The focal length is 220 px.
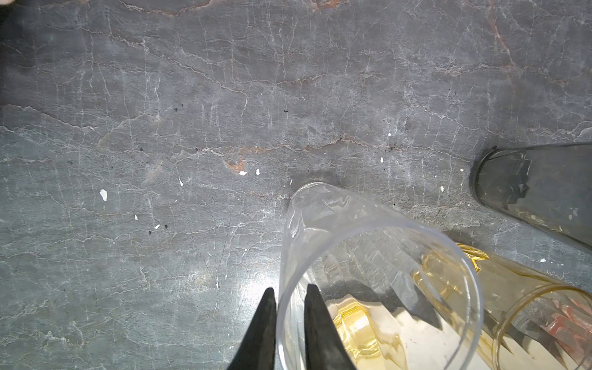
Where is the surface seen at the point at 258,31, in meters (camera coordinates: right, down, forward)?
(-0.033, -0.128, 0.191)

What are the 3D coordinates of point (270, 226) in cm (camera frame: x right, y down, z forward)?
(-2.6, 3.8, 22.4)

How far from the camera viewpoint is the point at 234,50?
19.2 cm

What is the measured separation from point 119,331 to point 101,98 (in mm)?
214

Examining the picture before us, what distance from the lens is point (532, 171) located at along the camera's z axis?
0.18 metres

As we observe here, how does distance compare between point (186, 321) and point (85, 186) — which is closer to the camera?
point (85, 186)

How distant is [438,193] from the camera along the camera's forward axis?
0.769 ft

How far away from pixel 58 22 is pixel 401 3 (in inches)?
11.76

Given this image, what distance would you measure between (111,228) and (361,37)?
0.949ft

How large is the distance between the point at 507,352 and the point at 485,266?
60 millimetres

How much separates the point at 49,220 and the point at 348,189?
11.20 inches

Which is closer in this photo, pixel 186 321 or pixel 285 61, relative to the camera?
pixel 285 61

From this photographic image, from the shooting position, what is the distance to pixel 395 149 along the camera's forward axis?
221 mm

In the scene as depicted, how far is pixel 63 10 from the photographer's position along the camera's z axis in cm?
17.5

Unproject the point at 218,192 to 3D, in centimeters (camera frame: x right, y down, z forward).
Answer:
(-7.5, 0.6, 21.3)

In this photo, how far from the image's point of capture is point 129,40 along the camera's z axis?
0.18m

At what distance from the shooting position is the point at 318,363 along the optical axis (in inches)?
2.49

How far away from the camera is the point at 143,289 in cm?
22.3

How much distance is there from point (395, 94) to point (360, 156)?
6.4 centimetres

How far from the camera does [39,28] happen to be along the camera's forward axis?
17.5 centimetres

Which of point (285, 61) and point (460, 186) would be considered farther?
point (460, 186)
